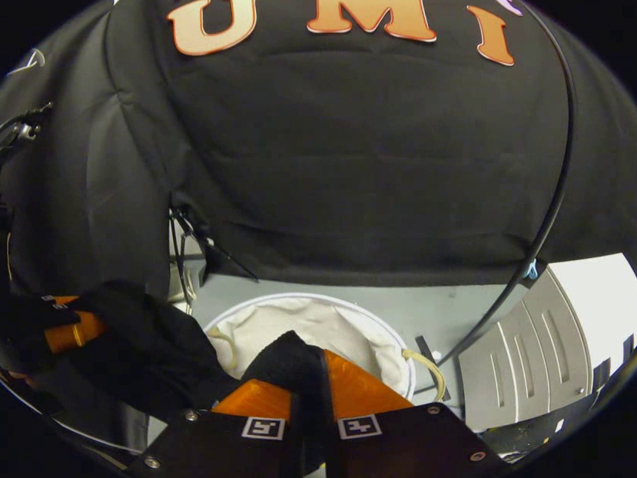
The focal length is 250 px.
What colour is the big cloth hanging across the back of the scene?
Black
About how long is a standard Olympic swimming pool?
An Olympic swimming pool is 50 metres long.
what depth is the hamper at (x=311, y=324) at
Looks like 21.0 in.
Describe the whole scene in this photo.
A fisheye view looks past a gripper with orange fingers towards a round, cloth-lined basket on a grey surface. A dark backdrop with large orange letters hangs behind it, and a black cable runs down the right side. A light grey panel with slots sits at the right, and another orange-fingered gripper appears at the left.
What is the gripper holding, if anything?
A piece of dark fabric
